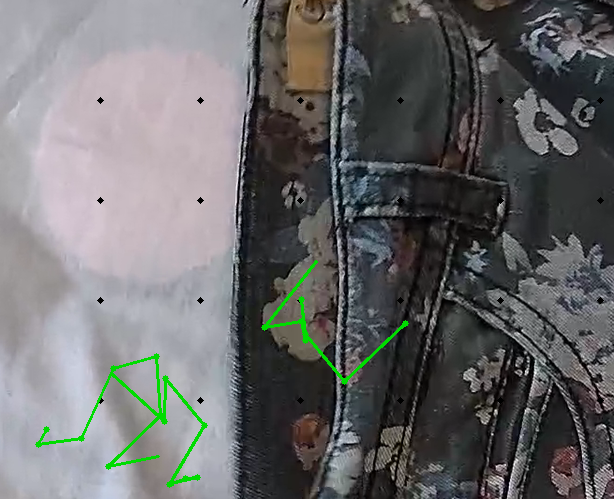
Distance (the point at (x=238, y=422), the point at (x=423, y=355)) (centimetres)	4.5
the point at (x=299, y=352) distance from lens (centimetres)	16.0
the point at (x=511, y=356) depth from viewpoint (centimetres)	16.3
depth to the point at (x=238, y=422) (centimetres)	15.6
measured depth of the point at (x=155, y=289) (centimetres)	17.1
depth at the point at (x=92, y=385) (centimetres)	16.2
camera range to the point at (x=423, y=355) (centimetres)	16.1
